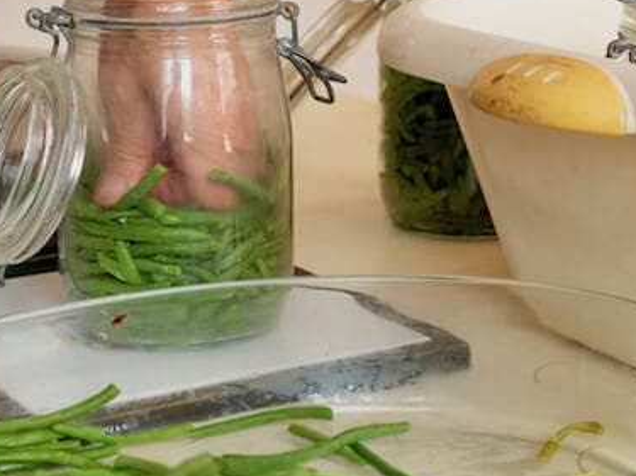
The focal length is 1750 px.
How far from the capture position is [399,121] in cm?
115

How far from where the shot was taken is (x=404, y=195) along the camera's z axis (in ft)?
3.81

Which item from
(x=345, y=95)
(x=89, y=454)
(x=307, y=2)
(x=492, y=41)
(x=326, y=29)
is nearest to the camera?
(x=89, y=454)

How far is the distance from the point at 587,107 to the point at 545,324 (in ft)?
0.35

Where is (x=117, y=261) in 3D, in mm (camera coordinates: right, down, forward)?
(-104, 12, 903)

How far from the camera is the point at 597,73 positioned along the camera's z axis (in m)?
0.75

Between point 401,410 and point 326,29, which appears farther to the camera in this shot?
point 326,29

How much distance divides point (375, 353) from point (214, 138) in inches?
6.3

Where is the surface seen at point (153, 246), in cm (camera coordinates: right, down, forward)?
(-8, 0, 90)

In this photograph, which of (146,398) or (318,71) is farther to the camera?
(318,71)

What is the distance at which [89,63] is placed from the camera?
92 centimetres

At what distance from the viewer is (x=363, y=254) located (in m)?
1.13

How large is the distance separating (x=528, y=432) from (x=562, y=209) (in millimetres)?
139

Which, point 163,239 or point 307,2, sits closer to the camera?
point 163,239

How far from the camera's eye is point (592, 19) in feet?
3.56

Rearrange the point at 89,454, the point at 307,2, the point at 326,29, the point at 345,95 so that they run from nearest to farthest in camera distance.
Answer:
1. the point at 89,454
2. the point at 326,29
3. the point at 345,95
4. the point at 307,2

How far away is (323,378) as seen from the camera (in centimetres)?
81

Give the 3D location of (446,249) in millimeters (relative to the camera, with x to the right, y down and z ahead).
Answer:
(83, 8, 1130)

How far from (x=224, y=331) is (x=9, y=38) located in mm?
2391

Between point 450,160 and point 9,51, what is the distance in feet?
1.02

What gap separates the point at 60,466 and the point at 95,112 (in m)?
0.25

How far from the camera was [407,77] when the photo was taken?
1139mm

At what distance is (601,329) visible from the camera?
0.74m
